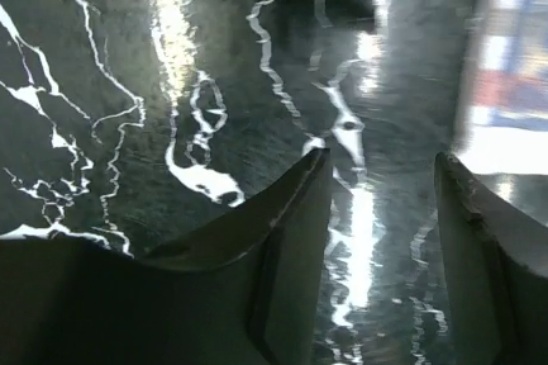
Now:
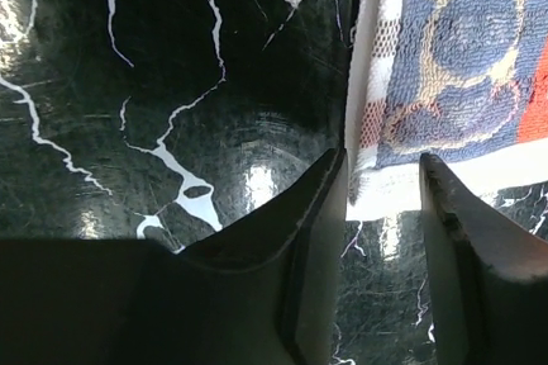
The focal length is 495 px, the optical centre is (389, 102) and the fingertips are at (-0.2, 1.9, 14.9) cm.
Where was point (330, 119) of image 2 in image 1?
[452, 81]
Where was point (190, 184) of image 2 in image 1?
[345, 119]
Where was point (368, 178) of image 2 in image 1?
[476, 133]
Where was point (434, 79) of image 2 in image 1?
[535, 58]
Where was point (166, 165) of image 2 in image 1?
[332, 101]
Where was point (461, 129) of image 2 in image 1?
out of view
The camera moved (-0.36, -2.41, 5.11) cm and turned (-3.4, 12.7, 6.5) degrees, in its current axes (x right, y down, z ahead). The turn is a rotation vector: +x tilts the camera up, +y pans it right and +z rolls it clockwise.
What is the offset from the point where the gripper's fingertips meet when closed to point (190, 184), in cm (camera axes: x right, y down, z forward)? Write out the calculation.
Same point in image 1: (345, 119)
Lens distortion: small
With the camera's turn undone = (345, 119) rotated by (3.4, -12.7, -6.5) degrees = (231, 101)
Disparity in y = 101 - 184 = -83 px
Pixels from centre = 101 - 102 = -1 px
Depth = (focal length * move down - pixels from centre * move ahead) / disparity = (495 * (-2.41) - (-1) * 5.11) / (-83) = (-1192.95 - (-5.11)) / (-83) = -1187.84 / (-83) = 14.3 cm
Right of the camera = (x - centre x) * depth / focal length = (190 - 389) * 14.3 / 495 = -5.7 cm
Down from the camera = (y - centre y) * depth / focal length = (184 - 102) * 14.3 / 495 = 2.4 cm
Offset = (right, down, depth) - fingertips = (-5.7, 2.4, 14.3) - (-0.2, 1.9, 14.9) = (-5.5, 0.5, -0.6) cm
Between the fingers? no
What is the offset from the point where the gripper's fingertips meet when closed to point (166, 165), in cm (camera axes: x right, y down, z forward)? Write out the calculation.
Same point in image 1: (332, 101)
Lens distortion: small
With the camera's turn undone = (332, 101) rotated by (3.4, -12.7, -6.5) degrees = (215, 84)
Disparity in y = 84 - 165 = -81 px
Pixels from centre = 84 - 102 = -18 px
Depth = (focal length * move down - pixels from centre * move ahead) / disparity = (495 * (-2.41) - (-18) * 5.11) / (-81) = (-1192.95 - (-91.98)) / (-81) = -1100.97 / (-81) = 13.6 cm
Right of the camera = (x - centre x) * depth / focal length = (166 - 389) * 13.6 / 495 = -6.1 cm
Down from the camera = (y - centre y) * depth / focal length = (165 - 102) * 13.6 / 495 = 1.7 cm
Offset = (right, down, depth) - fingertips = (-6.1, 1.7, 13.6) - (-0.2, 1.9, 14.9) = (-5.9, -0.2, -1.3) cm
Between the fingers? no
